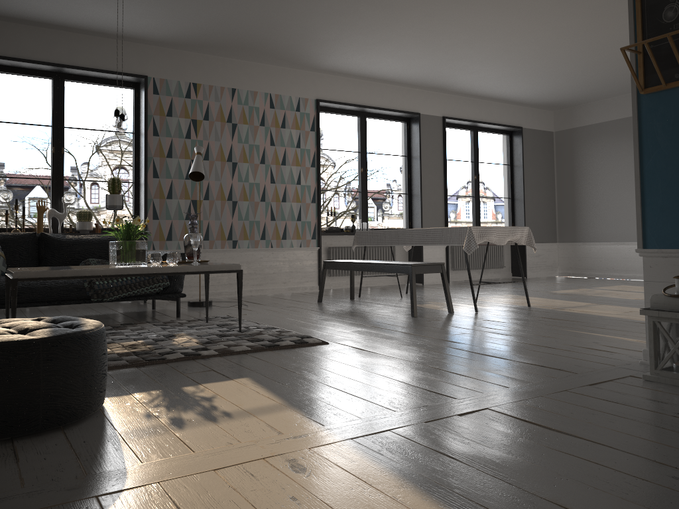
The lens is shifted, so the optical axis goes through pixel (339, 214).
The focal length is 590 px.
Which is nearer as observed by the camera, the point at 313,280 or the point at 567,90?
the point at 313,280

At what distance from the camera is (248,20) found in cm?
616

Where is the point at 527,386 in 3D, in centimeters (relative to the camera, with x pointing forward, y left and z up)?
(260, -83, -76)

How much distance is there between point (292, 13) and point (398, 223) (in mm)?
42090

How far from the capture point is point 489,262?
9.92 metres

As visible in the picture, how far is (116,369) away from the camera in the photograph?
309cm

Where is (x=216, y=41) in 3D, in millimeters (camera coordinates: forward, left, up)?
(6784, 1422, 2002)

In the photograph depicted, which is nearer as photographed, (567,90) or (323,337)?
(323,337)

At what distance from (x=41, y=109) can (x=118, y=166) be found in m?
5.31

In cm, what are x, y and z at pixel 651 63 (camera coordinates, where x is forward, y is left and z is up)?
(304, -161, 78)

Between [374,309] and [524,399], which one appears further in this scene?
[374,309]

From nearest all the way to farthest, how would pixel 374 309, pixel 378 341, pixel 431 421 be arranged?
pixel 431 421, pixel 378 341, pixel 374 309

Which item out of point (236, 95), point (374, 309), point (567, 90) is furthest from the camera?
point (567, 90)

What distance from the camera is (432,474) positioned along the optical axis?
1.64 m

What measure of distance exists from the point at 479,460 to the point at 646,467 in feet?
1.52

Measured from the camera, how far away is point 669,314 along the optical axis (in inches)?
102

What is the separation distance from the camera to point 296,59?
748 cm

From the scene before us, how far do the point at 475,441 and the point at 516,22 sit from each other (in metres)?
5.44

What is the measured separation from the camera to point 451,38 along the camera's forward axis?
6807 mm

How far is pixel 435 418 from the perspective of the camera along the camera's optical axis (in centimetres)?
215

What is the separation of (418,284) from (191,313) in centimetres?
422

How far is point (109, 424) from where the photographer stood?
7.01 feet

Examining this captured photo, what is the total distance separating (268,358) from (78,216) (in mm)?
4083
